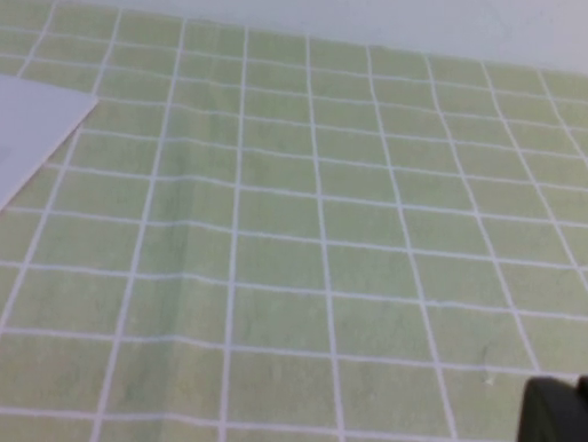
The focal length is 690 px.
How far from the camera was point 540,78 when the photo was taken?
57.8 centimetres

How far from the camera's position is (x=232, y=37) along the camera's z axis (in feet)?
1.781

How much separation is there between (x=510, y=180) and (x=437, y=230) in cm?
8.5

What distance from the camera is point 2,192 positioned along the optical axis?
35.6 centimetres

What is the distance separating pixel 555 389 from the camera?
4.22 inches

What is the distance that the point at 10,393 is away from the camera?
0.266 metres

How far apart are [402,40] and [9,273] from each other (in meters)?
0.376

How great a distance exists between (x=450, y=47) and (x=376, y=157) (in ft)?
0.599

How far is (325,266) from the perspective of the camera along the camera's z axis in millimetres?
354

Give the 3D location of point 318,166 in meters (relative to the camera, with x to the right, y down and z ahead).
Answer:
(0.015, -0.033, 0.424)

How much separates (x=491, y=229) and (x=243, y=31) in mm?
266

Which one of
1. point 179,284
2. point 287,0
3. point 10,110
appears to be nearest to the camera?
point 179,284

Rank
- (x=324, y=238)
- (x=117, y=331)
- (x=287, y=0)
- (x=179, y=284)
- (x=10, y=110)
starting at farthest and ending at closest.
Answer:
(x=287, y=0)
(x=10, y=110)
(x=324, y=238)
(x=179, y=284)
(x=117, y=331)

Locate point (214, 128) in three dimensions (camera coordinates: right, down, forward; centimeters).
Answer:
(-5.0, -5.8, 43.8)

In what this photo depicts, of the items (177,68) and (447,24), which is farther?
(447,24)

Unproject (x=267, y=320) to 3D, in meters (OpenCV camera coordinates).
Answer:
(-0.012, 0.046, 0.317)

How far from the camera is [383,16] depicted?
557mm

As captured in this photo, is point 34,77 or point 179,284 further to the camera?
point 34,77

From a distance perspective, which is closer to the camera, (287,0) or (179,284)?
(179,284)

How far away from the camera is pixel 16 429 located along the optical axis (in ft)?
0.834

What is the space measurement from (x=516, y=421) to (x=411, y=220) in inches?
5.35

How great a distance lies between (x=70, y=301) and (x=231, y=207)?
0.347ft

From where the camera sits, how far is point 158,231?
13.89 inches
